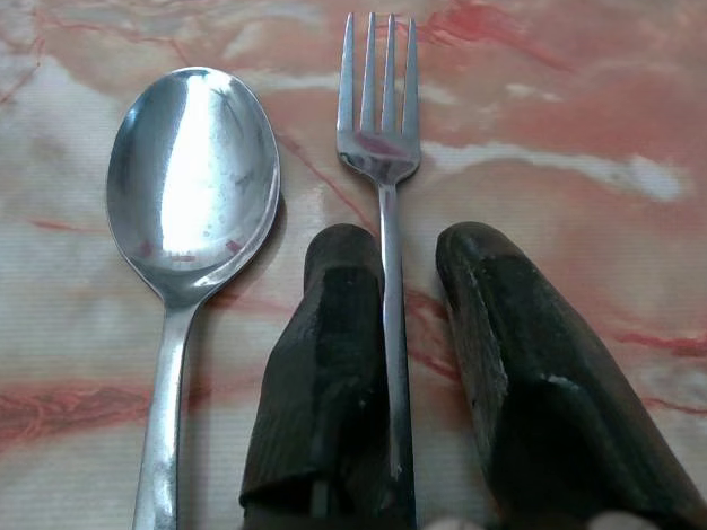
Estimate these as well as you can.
- the spot at pixel 229,10 distance to camera (cm): 15.9
- Distance (the spot at pixel 229,10, the spot at pixel 681,452) (cm): 18.1
- closest to lens, the spot at pixel 69,73 or the spot at pixel 280,257: spot at pixel 280,257
- depth excess of the spot at pixel 333,23 over the spot at pixel 611,376 (cm): 9.0
- the spot at pixel 608,320 camera distance (cm): 10.2
- the spot at pixel 681,452 distance from lens (cm): 8.9
- distance the spot at pixel 611,376 to the spot at pixel 608,320 (cm): 4.7
- point-to-point distance the spot at pixel 280,257–the spot at pixel 69,73 (cm): 10.2
